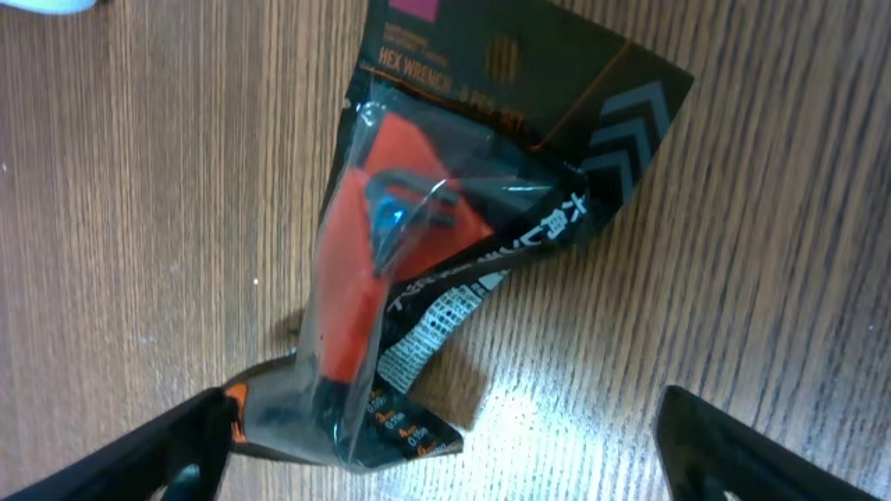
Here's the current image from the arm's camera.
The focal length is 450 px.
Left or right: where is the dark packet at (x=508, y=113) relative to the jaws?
right
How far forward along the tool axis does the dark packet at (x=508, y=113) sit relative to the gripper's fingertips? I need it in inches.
1.4 in
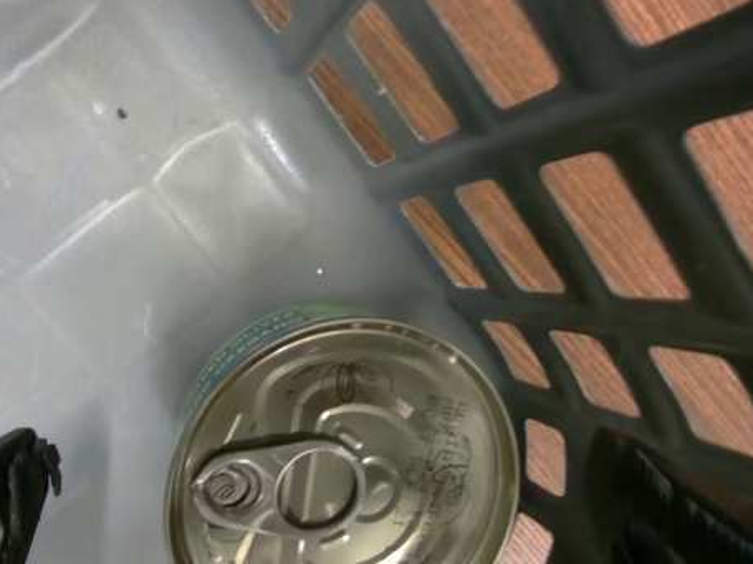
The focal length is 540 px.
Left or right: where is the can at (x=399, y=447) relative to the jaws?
right
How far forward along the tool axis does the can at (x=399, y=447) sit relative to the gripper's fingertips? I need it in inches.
0.7 in
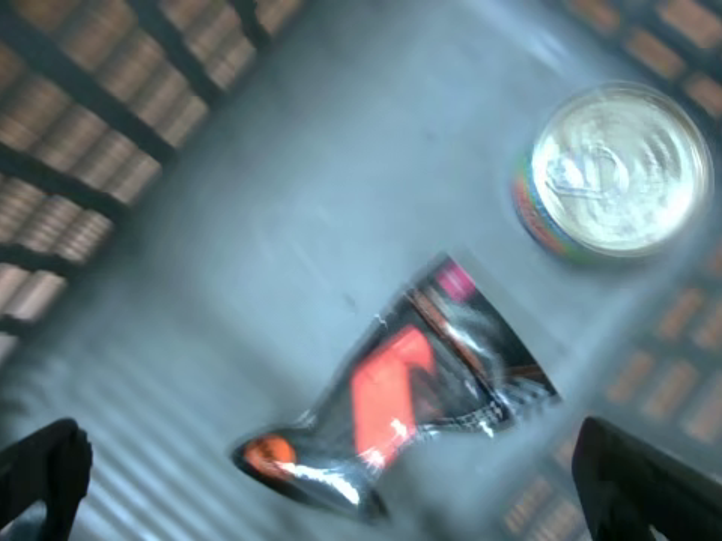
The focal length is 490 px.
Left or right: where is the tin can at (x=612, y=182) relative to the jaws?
right
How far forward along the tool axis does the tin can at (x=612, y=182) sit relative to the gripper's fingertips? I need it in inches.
6.7 in
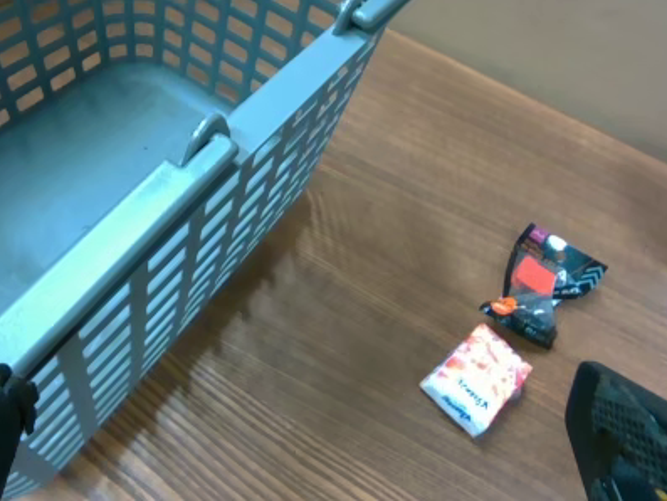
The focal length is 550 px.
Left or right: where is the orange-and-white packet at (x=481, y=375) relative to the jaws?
right
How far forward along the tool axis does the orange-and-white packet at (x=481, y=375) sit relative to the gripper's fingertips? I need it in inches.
9.4 in
